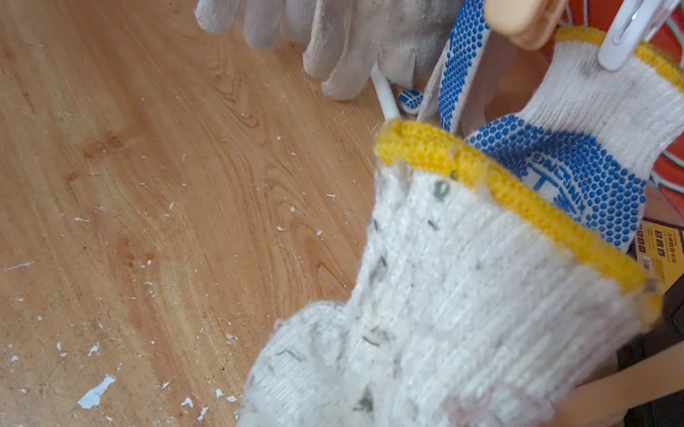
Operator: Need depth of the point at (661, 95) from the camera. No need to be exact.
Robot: 0.15 m
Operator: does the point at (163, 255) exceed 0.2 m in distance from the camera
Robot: yes
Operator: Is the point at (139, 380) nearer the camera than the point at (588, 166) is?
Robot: no
